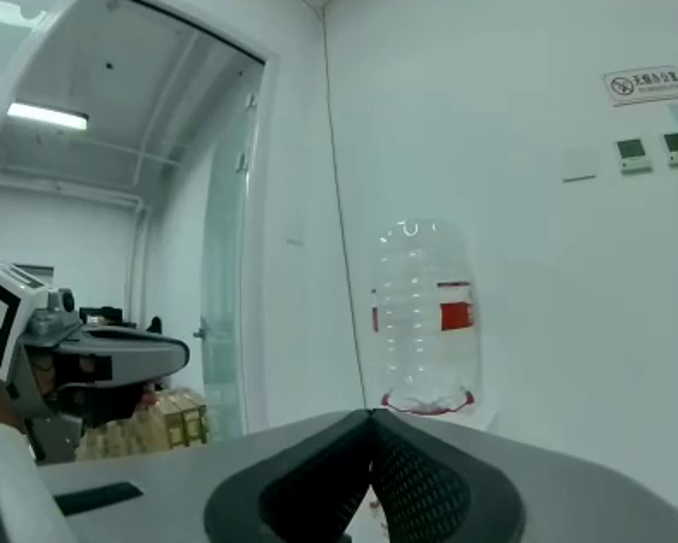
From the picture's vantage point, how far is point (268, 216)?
101.6 cm

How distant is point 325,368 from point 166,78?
3.16m

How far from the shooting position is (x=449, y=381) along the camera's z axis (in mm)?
512

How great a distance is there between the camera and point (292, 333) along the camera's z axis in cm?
102.2

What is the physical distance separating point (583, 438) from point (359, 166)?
111.2 centimetres

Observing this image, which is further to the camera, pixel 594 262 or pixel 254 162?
pixel 254 162

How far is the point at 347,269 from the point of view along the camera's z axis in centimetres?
95.4

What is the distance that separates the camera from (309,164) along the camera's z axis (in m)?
1.16

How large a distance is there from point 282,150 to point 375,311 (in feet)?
2.82

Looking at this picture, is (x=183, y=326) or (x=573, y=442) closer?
(x=573, y=442)

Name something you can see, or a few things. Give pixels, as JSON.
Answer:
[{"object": "wall sign", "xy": [646, 83]}]

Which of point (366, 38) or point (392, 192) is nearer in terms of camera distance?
point (392, 192)

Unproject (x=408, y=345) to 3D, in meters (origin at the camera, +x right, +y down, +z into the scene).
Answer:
(0.148, 0.161, 0.538)

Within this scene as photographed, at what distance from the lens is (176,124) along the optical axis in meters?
2.60

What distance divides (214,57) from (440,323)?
2.77 m

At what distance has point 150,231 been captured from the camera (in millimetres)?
3738

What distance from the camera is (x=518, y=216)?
0.58 m

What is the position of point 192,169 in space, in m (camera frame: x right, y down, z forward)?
(-1.647, -1.133, 2.683)
